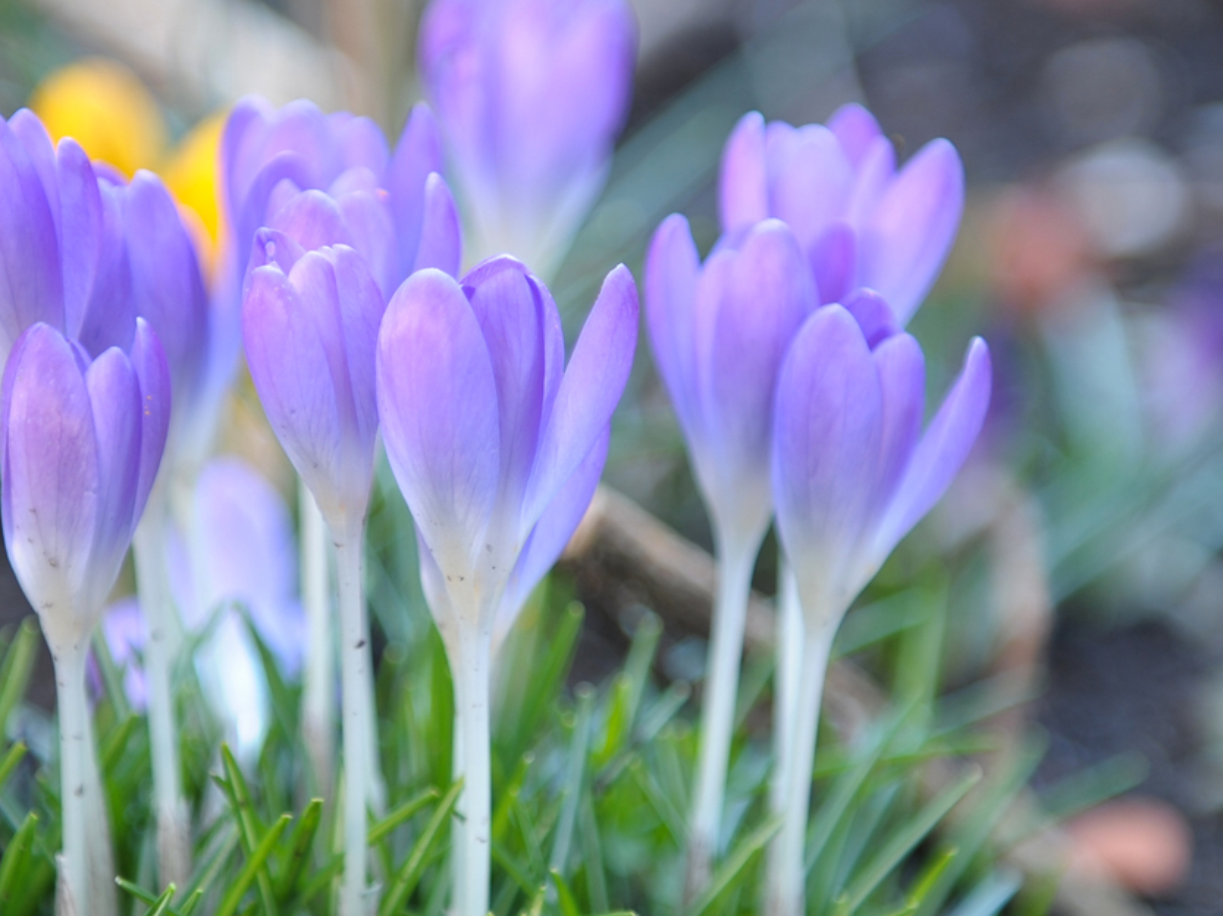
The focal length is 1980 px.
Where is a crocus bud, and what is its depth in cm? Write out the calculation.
Pixel: (496, 416)
Opposite edges: (458, 618), (520, 263)
Apparent size = sqrt((520 - 458)**2 + (618 - 263)**2) = 360 px
Real size ~ 3.7 cm
Distance = focal length * real size / apparent size = 1980 * 3.7 / 360 = 20.4 cm
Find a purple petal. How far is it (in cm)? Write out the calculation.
Pixel: (49, 480)
Opposite edges: (40, 325), (57, 645)
Apparent size = sqrt((57 - 40)**2 + (645 - 325)**2) = 320 px
Real size ~ 3.4 cm
Distance = focal length * real size / apparent size = 1980 * 3.4 / 320 = 21.0 cm
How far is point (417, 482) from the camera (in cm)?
20.9
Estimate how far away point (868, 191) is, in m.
0.245
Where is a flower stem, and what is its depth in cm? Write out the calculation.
Pixel: (162, 686)
Opposite edges: (156, 483), (173, 882)
Apparent size = sqrt((173 - 156)**2 + (882 - 483)**2) = 399 px
Real size ~ 4.9 cm
Distance = focal length * real size / apparent size = 1980 * 4.9 / 399 = 24.3 cm
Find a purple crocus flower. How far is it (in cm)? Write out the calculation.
Pixel: (728, 358)
Opposite edges: (726, 238), (734, 549)
Apparent size = sqrt((734 - 726)**2 + (549 - 238)**2) = 311 px
Real size ~ 3.7 cm
Distance = focal length * real size / apparent size = 1980 * 3.7 / 311 = 23.6 cm
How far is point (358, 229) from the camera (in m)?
0.219
